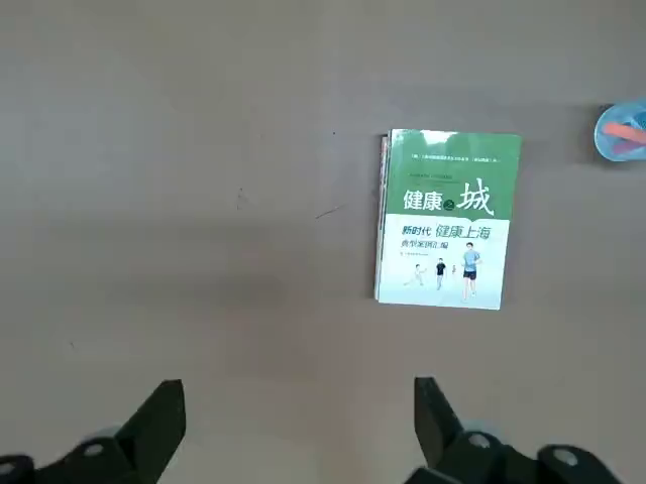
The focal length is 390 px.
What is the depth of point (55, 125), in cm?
55.3
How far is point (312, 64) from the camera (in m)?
0.542
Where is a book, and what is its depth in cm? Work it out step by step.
Pixel: (447, 184)
Endpoints: (442, 305), (452, 132)
Size in the image = √((452 − 442)² + (305 − 132)²) = 173 px
Actual size ≈ 23.8 cm
Depth = focal length × actual size ÷ size in the image = 390 × 23.8 ÷ 173 = 53.7 cm
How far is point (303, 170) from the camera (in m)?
0.564
